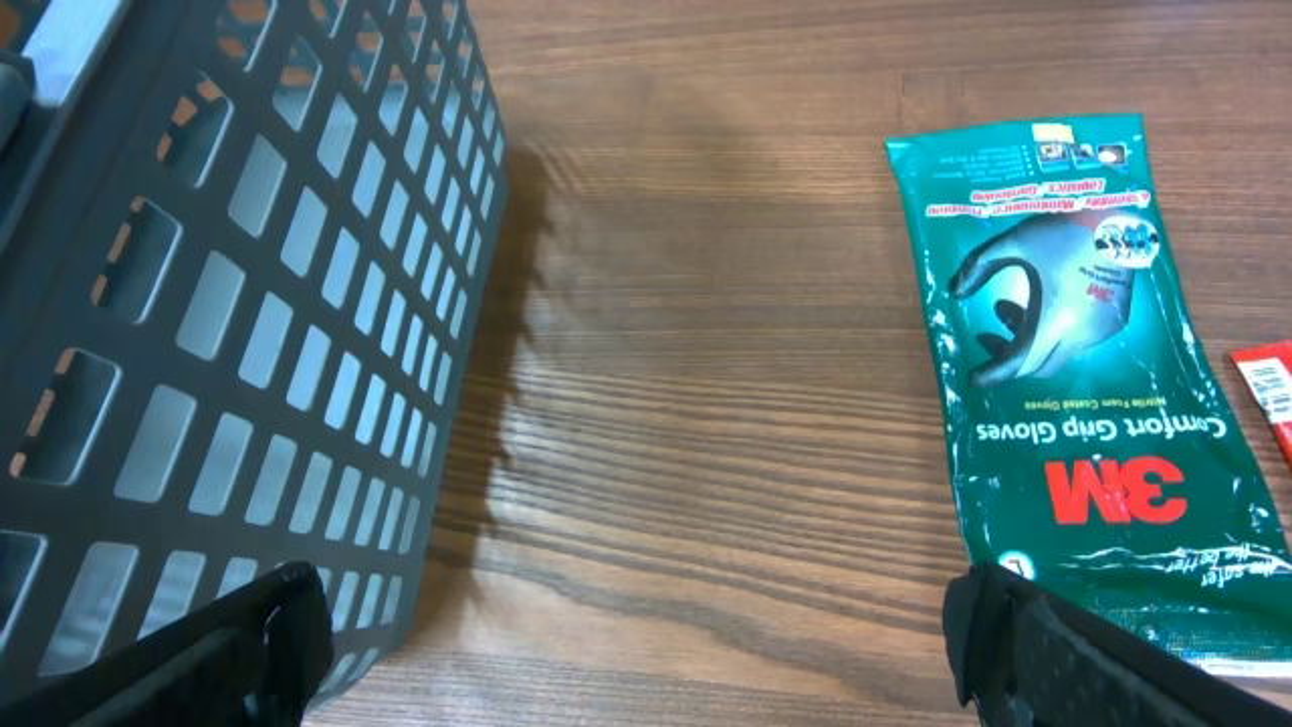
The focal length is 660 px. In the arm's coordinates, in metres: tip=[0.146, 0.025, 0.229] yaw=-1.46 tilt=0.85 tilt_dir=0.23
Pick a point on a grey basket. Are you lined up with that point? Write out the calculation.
Grey basket: pixel (253, 184)
Where the gripper would land if it went straight down: (712, 620)
Gap right in the picture ≈ -0.113 m
Gap up in the picture ≈ 0.107 m
Picture right, in the arm's axes = (cos(yaw), sin(yaw)) = (cos(-1.46), sin(-1.46)) = (0.111, -0.994)
Picture up, in the arm's axes = (-sin(yaw), cos(yaw)) = (0.994, 0.111)
Move = gap right × picture right + gap up × picture up = -0.113 × (0.111, -0.994) + 0.107 × (0.994, 0.111) = (0.094, 0.124) m
New position = tip + move = (0.146, 0.025) + (0.094, 0.124) = (0.240, 0.149) m
Distance to move = √(0.094² + 0.124²) = 0.156 m
Lined up (within 0.02 m)? 0.156 ≥ 0.02, so no
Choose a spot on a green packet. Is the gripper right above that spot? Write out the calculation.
Green packet: pixel (1115, 503)
Where the gripper would land if it went straight down: (712, 620)
Gap right in the picture ≈ 0.189 m
Gap up in the picture ≈ 0.050 m
Picture right, in the arm's axes = (cos(yaw), sin(yaw)) = (cos(-1.46), sin(-1.46)) = (0.111, -0.994)
Picture up, in the arm's axes = (-sin(yaw), cos(yaw)) = (0.994, 0.111)
Move = gap right × picture right + gap up × picture up = 0.189 × (0.111, -0.994) + 0.050 × (0.994, 0.111) = (0.071, -0.182) m
New position = tip + move = (0.146, 0.025) + (0.071, -0.182) = (0.217, -0.157) m
Distance to move = √(0.071² + (-0.182)²) = 0.195 m
Lined up (within 0.02 m)? 0.195 ≥ 0.02, so no
